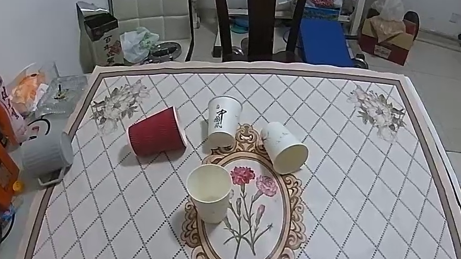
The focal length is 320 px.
Prompt: If an outpainting tool extended the scene outward past the plain white cup at column 207, row 183, away from the white paper cup at column 289, row 155, which border would grow, left or right?
Response: Left

Prompt: If this photo were mirrored by mistake, on which side of the plain white cup at column 207, row 183 would the white paper cup at column 289, row 155 appear, right or left?
Response: Left

Prompt: If the camera pans right, does the red cup at column 158, row 133 leave the frame earlier or later than whatever is at the centre right now?
Response: Earlier

